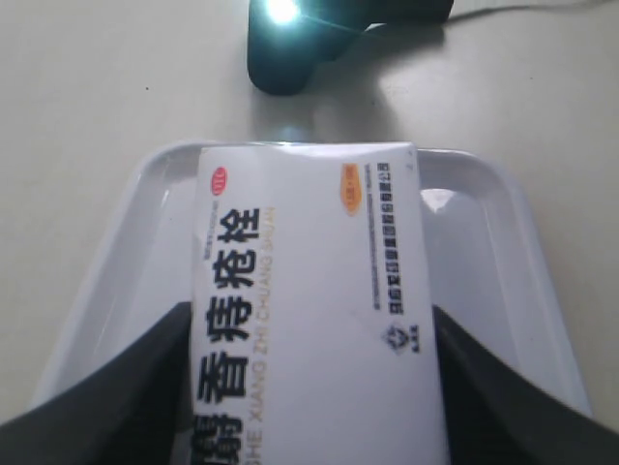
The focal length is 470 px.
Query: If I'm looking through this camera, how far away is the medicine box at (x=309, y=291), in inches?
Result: 3.8 in
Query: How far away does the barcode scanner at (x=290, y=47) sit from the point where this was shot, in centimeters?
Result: 27.8 cm
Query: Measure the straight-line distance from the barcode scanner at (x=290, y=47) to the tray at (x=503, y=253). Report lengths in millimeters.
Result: 162 mm
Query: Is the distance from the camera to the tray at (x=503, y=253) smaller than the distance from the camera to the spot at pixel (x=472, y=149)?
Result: yes
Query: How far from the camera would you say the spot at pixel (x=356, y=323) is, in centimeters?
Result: 9.3 cm
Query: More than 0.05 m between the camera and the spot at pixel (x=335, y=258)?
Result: yes
